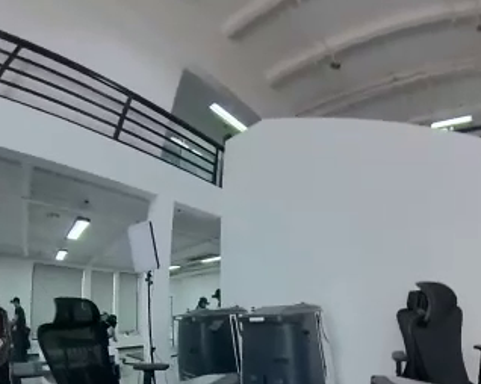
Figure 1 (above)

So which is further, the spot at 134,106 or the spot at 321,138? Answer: spot at 134,106
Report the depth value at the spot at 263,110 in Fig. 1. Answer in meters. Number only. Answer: 5.28
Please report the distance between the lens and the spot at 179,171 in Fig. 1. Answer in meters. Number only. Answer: 3.09
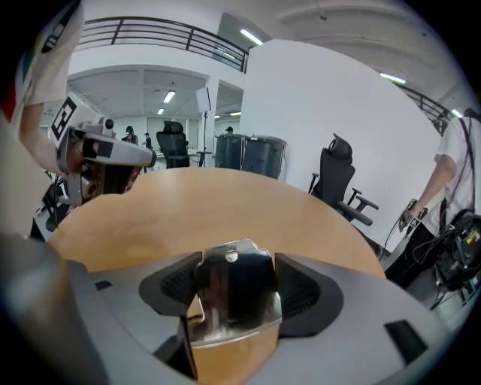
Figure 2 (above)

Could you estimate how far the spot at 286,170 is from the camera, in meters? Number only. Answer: 2.11
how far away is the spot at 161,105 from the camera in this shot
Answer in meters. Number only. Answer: 3.51
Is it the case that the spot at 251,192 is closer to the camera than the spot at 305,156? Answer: Yes
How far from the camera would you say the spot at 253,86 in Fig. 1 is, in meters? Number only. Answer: 5.25
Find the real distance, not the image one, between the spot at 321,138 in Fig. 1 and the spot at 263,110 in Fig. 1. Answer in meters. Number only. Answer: 2.89
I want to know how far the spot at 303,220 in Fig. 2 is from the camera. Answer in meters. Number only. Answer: 0.32
